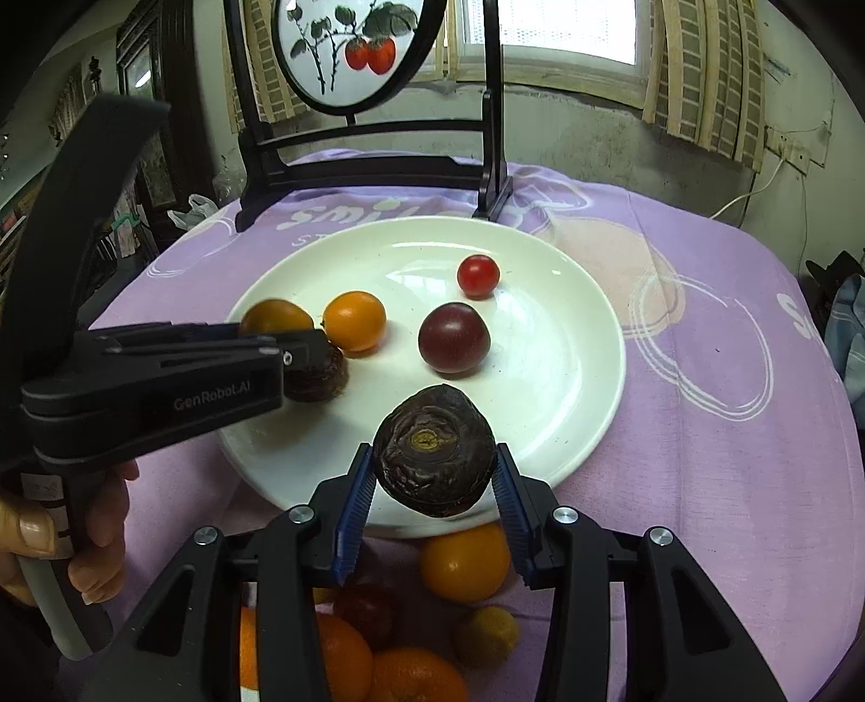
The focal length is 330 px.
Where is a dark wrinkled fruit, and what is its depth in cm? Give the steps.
Location: (433, 447)
Edge pixels: (396, 408), (476, 501)
Apparent span = √((476 - 396)² + (501 - 408)²) = 123 px
Actual span ≈ 4.3 cm
Depth = focal length · actual span / apparent span = 330 · 4.3 / 123 = 11.5 cm
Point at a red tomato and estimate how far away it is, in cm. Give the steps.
Location: (479, 271)
Edge pixels: (462, 289), (495, 262)
Apparent span = √((495 - 462)² + (289 - 262)²) = 43 px
Actual span ≈ 3.0 cm
Depth = focal length · actual span / apparent span = 330 · 3.0 / 43 = 23.0 cm
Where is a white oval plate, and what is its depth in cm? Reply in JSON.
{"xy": [547, 383], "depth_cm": 18.4}
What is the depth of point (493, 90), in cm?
23.1
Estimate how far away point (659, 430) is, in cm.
16.1
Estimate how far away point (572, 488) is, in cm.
15.2
